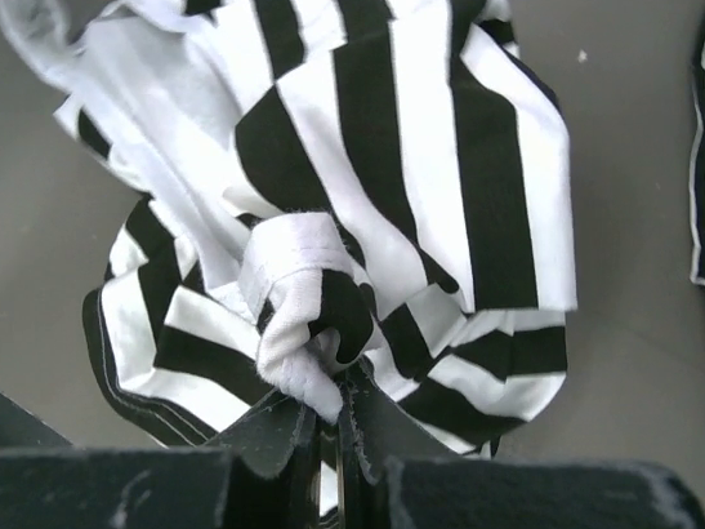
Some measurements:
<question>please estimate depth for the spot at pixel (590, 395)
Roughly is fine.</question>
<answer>approx. 23 centimetres</answer>
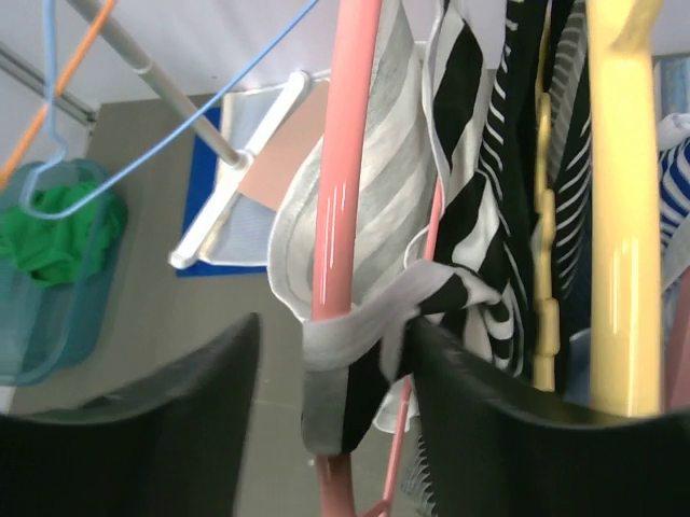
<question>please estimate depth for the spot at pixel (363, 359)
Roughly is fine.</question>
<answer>approx. 12 centimetres</answer>
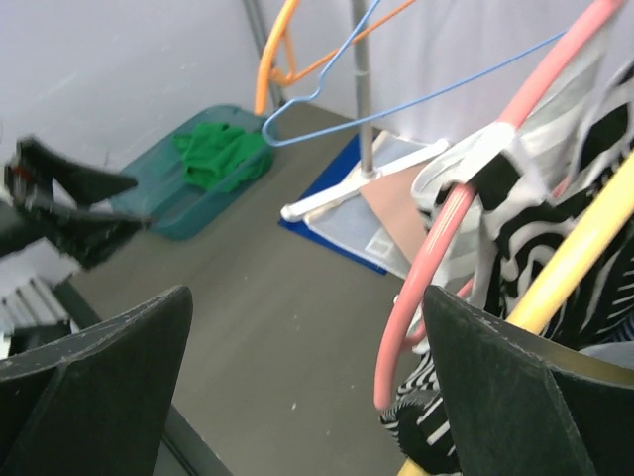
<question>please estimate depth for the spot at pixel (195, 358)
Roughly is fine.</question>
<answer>approx. 64 centimetres</answer>
